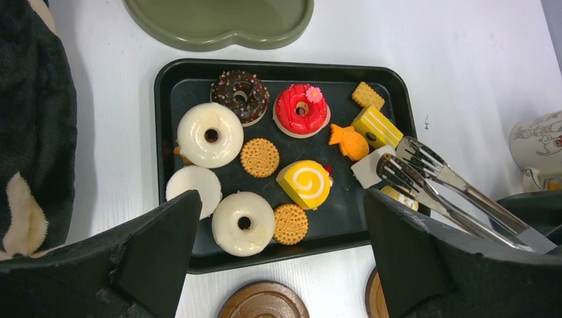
**Question:** Pick the nearer of the white counter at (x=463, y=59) and the black tray.
A) the white counter
B) the black tray
**Answer:** B) the black tray

**Question:** Distance between the white counter and the pastries at (x=260, y=157) please
A) 268.4 cm
B) 77.2 cm
C) 144.0 cm
D) 41.4 cm
**Answer:** D) 41.4 cm

**Question:** What's the actual width across the pastries?
A) 4.9 cm
B) 10.2 cm
C) 45.0 cm
D) 21.4 cm
**Answer:** A) 4.9 cm

